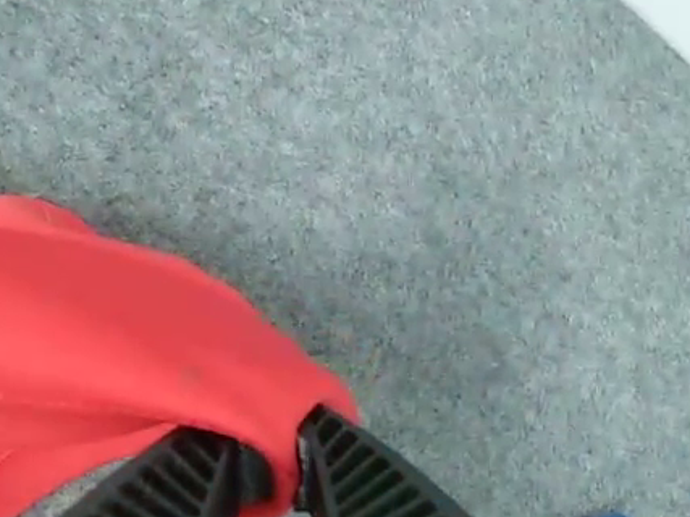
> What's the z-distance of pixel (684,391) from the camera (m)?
0.374 m.
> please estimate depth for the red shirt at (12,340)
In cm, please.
13.1 cm.
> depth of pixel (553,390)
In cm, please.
34.1 cm.
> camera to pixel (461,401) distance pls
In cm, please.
32.0 cm.
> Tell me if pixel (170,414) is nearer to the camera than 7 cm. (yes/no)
No.
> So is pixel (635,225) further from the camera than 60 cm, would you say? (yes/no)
No.
